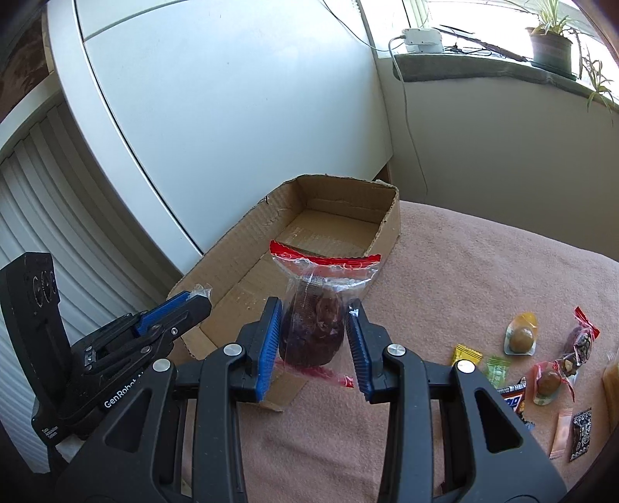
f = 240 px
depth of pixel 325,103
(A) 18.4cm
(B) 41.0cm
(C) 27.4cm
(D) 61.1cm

B

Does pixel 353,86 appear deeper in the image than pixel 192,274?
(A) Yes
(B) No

A

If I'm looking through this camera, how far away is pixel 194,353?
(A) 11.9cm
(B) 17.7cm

B

